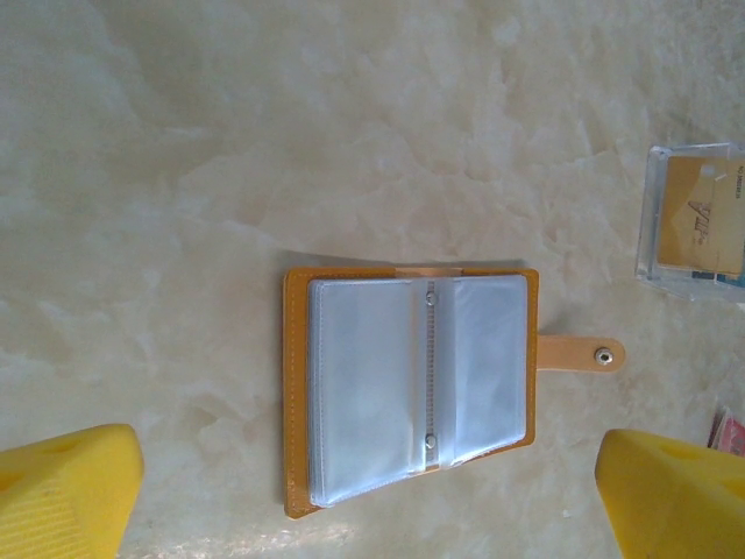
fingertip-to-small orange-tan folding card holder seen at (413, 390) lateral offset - 0.8 inches right
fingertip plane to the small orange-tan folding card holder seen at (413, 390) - 4.1 inches
